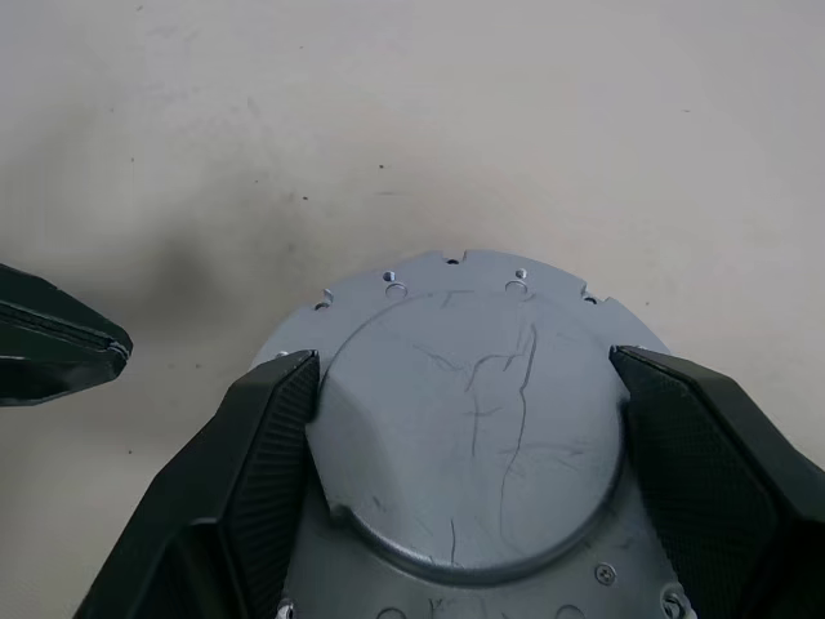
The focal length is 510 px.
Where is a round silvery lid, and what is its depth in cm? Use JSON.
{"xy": [465, 431], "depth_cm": 8.7}
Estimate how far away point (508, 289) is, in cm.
10.8
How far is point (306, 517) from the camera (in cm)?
8.3
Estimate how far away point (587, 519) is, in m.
0.079
